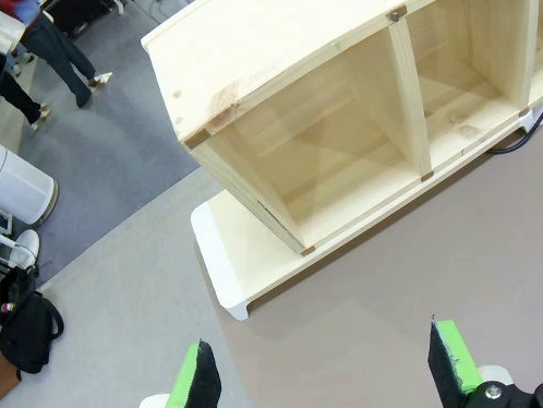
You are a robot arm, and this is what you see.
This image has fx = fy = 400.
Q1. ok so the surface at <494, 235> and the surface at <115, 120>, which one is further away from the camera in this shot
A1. surface at <115, 120>

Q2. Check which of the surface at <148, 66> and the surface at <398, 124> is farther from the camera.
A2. surface at <148, 66>

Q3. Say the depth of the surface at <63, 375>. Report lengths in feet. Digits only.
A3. 5.7

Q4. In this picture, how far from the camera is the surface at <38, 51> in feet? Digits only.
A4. 7.9

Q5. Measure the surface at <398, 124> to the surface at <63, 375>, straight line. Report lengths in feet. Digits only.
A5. 6.7

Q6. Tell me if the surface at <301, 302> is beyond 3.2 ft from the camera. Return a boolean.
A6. false

